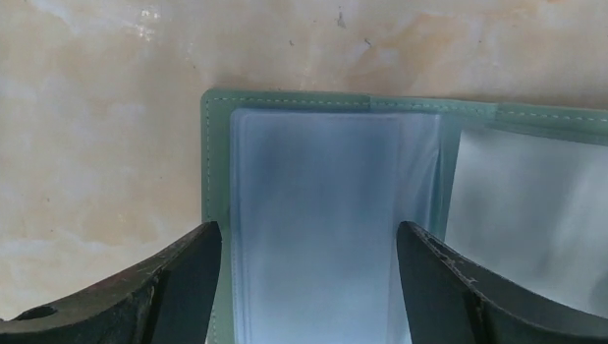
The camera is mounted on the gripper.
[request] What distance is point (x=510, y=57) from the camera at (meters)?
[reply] 0.138 metres
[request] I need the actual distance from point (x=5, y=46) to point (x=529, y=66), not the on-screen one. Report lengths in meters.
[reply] 0.184 metres
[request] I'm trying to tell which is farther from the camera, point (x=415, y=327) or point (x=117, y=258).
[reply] point (x=117, y=258)
